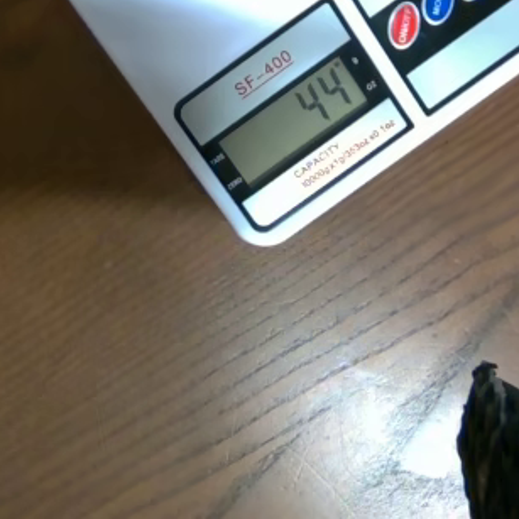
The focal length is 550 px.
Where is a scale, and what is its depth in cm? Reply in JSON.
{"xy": [311, 31], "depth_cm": 19.0}
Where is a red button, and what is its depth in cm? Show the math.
Position in the image: (404, 21)
Edges: (404, 2), (404, 48)
Span in the image = 48 - 2 = 46 px
True span: about 1.6 cm
Distance = focal length * true span / span in the image = 550 * 1.6 / 46 = 19.1 cm
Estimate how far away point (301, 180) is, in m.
0.196
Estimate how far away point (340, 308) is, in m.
0.215
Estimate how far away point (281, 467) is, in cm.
21.8
